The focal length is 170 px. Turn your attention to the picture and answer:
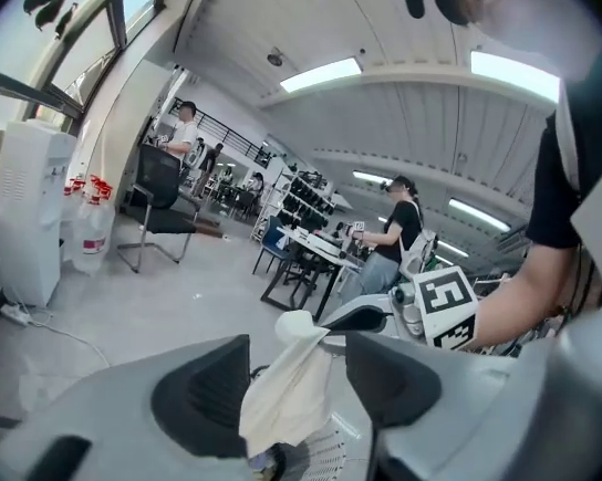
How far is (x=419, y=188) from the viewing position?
3.301 metres

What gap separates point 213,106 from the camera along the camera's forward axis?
487.4 centimetres

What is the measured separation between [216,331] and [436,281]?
3.925 ft

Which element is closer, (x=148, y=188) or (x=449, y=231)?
(x=148, y=188)

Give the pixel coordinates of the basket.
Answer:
(322, 462)

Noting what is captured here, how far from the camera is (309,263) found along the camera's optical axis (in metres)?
2.292

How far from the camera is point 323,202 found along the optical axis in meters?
4.683

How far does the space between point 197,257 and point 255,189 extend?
3.461 metres

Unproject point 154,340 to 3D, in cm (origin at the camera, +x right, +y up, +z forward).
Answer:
(-78.0, -51.7, 61.6)

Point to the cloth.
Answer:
(286,400)

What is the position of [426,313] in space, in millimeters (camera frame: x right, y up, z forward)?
(137, -76, 147)

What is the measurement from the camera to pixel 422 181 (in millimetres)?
2876

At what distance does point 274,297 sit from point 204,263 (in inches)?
35.64

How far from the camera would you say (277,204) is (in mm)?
3900

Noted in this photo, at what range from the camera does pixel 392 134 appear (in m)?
2.338

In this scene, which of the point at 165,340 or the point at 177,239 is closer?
the point at 165,340

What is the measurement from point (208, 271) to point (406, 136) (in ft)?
11.009

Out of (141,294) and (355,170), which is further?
(355,170)

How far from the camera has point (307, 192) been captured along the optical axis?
13.569 ft
